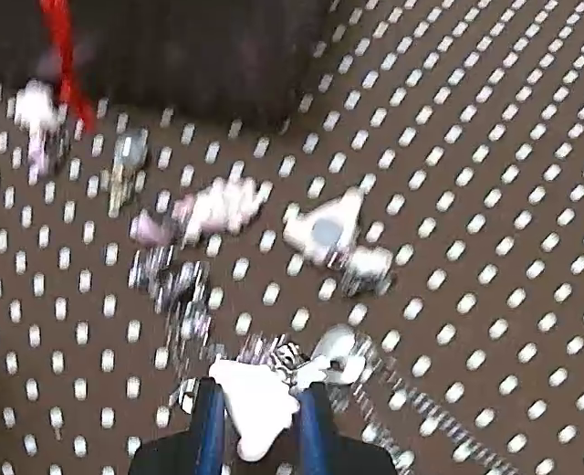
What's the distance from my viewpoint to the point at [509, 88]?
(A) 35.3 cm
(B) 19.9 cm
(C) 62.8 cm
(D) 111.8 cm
(B)

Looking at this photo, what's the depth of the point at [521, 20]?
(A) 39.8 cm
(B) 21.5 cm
(B)

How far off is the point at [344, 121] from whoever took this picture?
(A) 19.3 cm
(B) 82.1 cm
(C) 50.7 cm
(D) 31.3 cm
(A)

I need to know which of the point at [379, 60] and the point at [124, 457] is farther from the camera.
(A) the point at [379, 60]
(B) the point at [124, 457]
(A)

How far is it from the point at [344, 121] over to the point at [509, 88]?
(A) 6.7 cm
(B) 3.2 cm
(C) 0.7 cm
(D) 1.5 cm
(A)

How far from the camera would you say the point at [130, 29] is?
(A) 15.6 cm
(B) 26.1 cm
(A)

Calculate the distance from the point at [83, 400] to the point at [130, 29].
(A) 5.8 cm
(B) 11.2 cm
(B)

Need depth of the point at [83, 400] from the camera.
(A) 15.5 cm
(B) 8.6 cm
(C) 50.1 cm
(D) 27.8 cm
(A)

